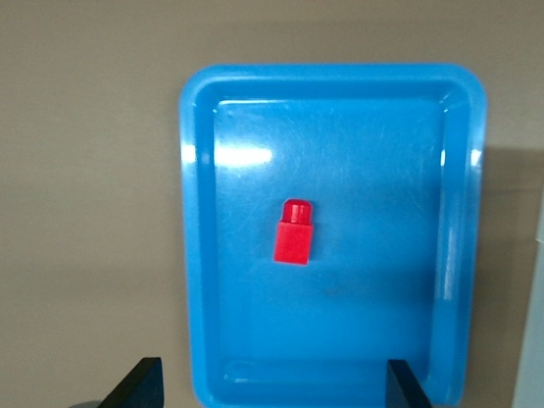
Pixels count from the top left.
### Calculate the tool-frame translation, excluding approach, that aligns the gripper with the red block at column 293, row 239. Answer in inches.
Right 0.2 in, up 1.8 in.

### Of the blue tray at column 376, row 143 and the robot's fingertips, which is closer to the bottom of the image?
The robot's fingertips.

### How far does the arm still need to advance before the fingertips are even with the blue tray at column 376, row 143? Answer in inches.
7.8 in.

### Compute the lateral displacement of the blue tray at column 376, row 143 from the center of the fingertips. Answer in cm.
Right 8.3 cm.

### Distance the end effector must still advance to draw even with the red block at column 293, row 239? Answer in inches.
7.0 in.

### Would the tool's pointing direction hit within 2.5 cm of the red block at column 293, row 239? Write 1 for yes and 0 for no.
0

